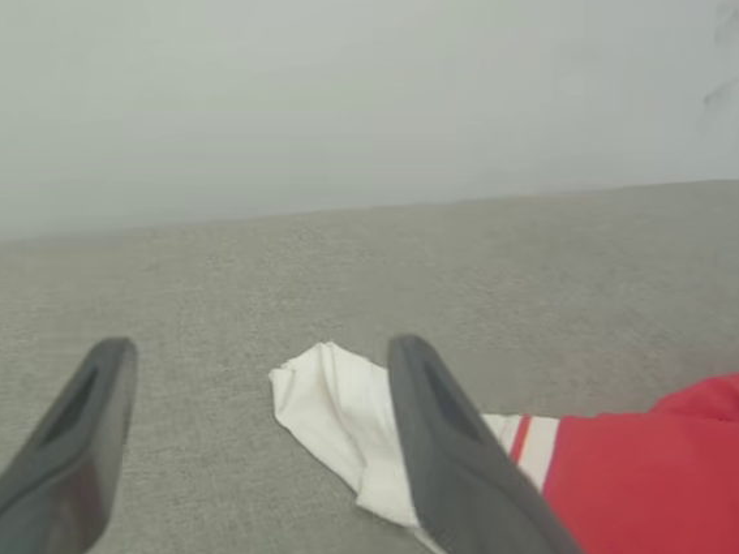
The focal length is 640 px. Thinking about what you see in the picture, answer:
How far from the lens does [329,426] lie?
27.5cm

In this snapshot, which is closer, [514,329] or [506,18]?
[514,329]

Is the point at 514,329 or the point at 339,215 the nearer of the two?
the point at 514,329

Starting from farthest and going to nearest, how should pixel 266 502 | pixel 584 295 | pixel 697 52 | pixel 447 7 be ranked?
1. pixel 697 52
2. pixel 447 7
3. pixel 584 295
4. pixel 266 502

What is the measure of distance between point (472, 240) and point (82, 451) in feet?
1.30

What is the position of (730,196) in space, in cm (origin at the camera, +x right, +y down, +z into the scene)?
(31.8, -7.1, 60.9)

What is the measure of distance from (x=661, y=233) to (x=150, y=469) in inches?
16.39

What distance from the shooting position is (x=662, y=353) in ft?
1.21

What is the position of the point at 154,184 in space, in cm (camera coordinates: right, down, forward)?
(-19.4, -8.4, 56.1)

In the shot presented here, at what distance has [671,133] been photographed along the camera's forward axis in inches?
31.36

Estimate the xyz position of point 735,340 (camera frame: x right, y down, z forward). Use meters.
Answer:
(0.211, 0.038, 0.394)

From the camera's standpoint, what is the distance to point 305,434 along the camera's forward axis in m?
0.27

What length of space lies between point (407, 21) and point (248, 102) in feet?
0.51

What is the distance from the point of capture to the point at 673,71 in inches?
29.25

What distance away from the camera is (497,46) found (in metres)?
0.63

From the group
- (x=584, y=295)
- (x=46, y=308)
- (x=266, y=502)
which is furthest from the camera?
(x=584, y=295)

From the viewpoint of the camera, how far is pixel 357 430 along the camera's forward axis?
0.26 metres

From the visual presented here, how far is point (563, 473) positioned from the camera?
0.25m

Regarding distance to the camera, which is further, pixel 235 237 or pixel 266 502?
pixel 235 237

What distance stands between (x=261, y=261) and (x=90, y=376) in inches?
12.25

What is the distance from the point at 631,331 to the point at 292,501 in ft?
0.76

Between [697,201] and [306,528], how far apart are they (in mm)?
486

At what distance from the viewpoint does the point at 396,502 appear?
9.55 inches
